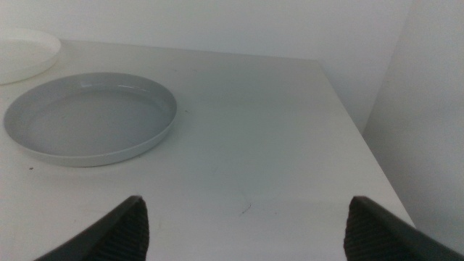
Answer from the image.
Looking at this frame, how far are the fingertips from the grey bowl at (90,119)? Tell me briefly. -> The grey bowl at (90,119) lies roughly 33.4 centimetres from the fingertips.
